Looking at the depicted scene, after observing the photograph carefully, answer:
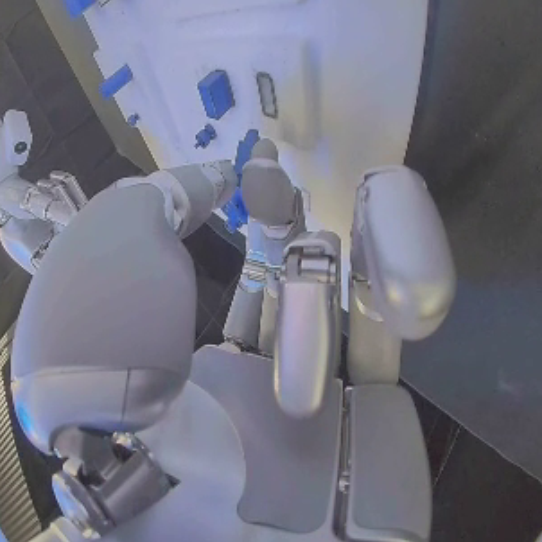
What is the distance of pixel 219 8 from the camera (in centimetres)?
9.6

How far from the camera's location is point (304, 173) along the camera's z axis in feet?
0.55

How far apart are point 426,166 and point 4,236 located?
0.41 m

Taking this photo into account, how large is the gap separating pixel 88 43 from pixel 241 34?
0.39 m

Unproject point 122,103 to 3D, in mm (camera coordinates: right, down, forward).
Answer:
(-209, -191, 265)

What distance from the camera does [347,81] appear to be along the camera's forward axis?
102mm

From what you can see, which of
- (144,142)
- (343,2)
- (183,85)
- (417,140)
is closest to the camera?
(343,2)

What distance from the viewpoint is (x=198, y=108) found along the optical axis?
0.19 meters

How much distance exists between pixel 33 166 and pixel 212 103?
1191mm

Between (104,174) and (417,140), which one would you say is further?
(104,174)

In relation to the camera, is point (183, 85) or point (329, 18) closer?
point (329, 18)

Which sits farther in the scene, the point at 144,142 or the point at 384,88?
the point at 144,142

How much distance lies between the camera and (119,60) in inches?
7.78

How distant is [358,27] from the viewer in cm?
8.0

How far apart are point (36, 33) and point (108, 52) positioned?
3.191ft

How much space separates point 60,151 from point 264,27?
1.24m

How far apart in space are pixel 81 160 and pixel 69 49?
757 mm

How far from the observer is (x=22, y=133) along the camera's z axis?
0.538ft

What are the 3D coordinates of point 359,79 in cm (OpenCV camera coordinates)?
(4.6, -6.9, 9.8)

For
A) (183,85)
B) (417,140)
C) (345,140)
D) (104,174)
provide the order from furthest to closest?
(104,174) > (183,85) > (345,140) > (417,140)

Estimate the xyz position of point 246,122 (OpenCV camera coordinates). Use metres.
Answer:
(-0.015, -0.082, 0.154)

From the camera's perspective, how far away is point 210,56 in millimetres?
130

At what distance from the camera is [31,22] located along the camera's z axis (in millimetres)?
425
